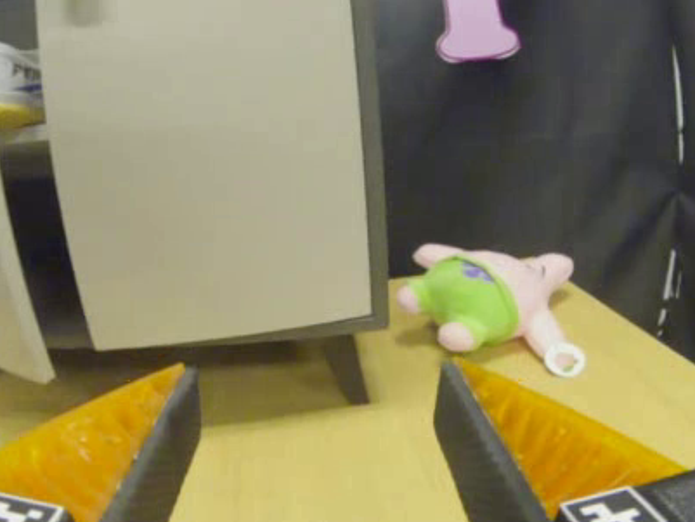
[request] Identify the one closer to the camera: point <409, 181> or the pale shoe located at <16, 80>.
(a) point <409, 181> (b) the pale shoe located at <16, 80>
[reply] (b)
[request] please estimate depth for point <344, 451>
(a) 47 cm (b) 103 cm
[reply] (a)
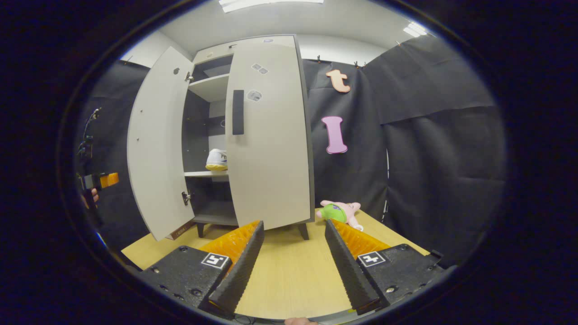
[request] Identify the one closer to the camera: point <412, 154> or point <349, 196>.
(a) point <349, 196> (b) point <412, 154>
[reply] (b)
[request] please estimate depth for the soft toy located at <338, 211>
(a) 16 cm (b) 32 cm (c) 65 cm
[reply] (c)
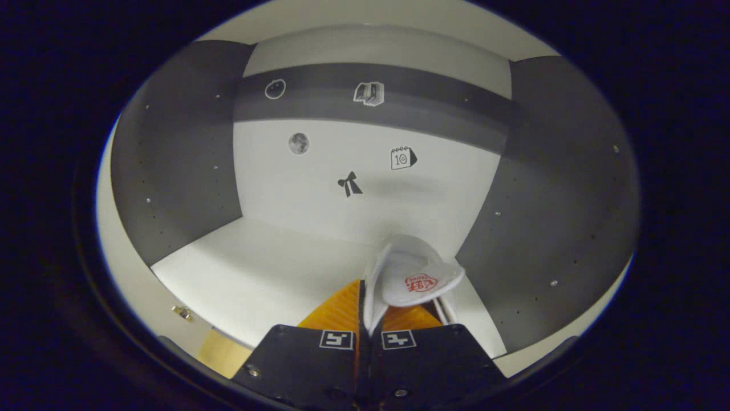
[request] Identify the one closer to the camera: point <455, 97> or point <487, 173>.
(a) point <487, 173> (b) point <455, 97>
[reply] (b)
[request] please estimate depth for point <429, 85>
(a) 12 cm (b) 19 cm
[reply] (b)
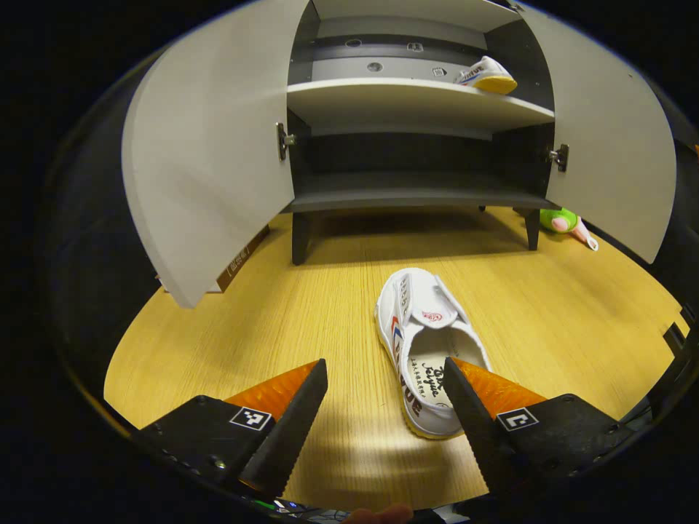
[request] Identify the one closer to the camera: point <436, 225> or the shoe cabinet located at <409, 196>.
(a) the shoe cabinet located at <409, 196> (b) point <436, 225>
[reply] (a)
[request] please estimate depth for point <221, 308>
(a) 11 cm (b) 30 cm (c) 18 cm
[reply] (b)
